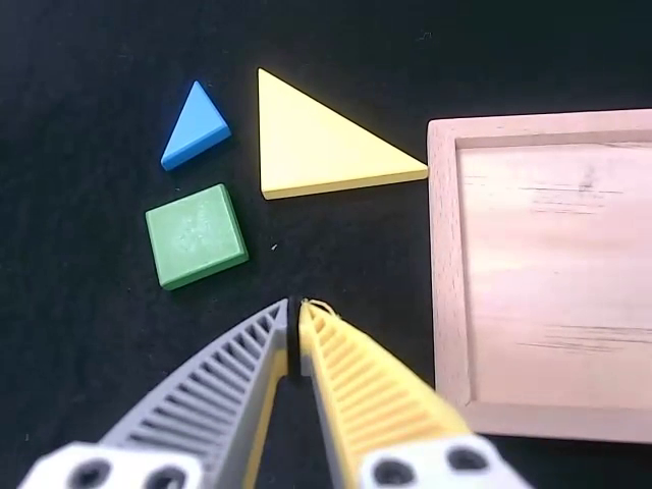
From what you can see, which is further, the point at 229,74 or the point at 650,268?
the point at 229,74

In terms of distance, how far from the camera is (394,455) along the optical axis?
7.4 cm

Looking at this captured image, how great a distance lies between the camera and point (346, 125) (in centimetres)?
20.0

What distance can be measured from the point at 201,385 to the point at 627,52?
217 millimetres

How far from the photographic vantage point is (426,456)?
0.07m

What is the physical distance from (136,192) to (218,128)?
46mm

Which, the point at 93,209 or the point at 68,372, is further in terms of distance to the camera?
the point at 93,209

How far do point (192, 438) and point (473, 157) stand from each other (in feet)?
0.50

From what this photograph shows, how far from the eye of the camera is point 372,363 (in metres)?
0.10

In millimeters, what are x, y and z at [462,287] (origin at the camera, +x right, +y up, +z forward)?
(53, -18, 166)

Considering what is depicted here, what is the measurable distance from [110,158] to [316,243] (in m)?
0.11

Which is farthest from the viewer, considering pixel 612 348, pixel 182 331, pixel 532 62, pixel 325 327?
pixel 532 62

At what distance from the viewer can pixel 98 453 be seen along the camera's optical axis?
0.07 meters

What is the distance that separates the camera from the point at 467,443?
7.6 cm

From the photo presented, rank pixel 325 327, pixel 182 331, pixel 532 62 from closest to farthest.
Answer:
pixel 325 327 → pixel 182 331 → pixel 532 62

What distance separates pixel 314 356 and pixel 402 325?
64 mm

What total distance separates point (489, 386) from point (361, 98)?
0.13m

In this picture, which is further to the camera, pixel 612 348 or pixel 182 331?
pixel 182 331

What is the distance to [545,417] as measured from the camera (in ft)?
0.48

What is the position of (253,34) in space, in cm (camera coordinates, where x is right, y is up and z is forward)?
(-3.1, 10.3, 23.5)

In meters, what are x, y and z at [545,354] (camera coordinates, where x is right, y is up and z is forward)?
(0.076, -0.038, 0.154)

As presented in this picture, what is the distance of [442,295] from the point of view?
0.544 feet

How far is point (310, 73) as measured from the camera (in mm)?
219
